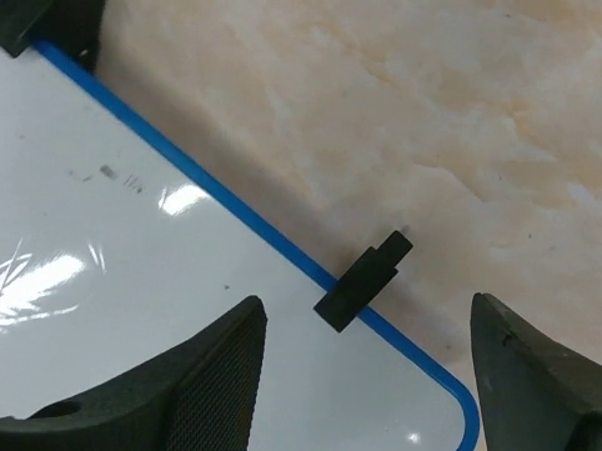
Input: distance left right from fingers to the whiteboard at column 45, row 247? Use a full sentence.
Output: The lateral move that lines the hand up with the whiteboard is 11.7 cm to the left.
Input: Depth estimate for the whiteboard, please. Use a full sentence.
Output: The estimated depth of the whiteboard from the camera is 19.4 cm.
